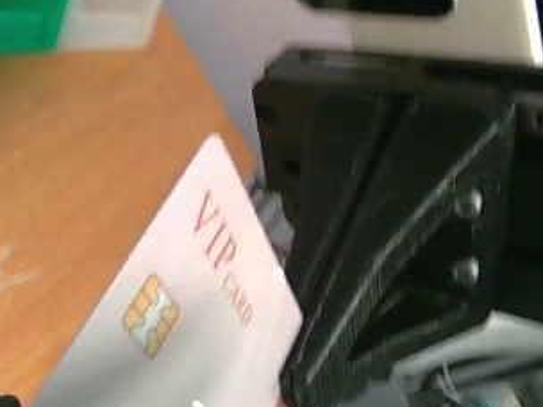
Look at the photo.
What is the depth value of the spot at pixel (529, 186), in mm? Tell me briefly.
About 188 mm.
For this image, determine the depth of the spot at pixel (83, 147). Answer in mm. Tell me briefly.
About 496 mm from the camera.
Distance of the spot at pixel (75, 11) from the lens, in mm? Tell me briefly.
The camera is 464 mm from the spot at pixel (75, 11).
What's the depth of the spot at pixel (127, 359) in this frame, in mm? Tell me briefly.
I'd estimate 99 mm.
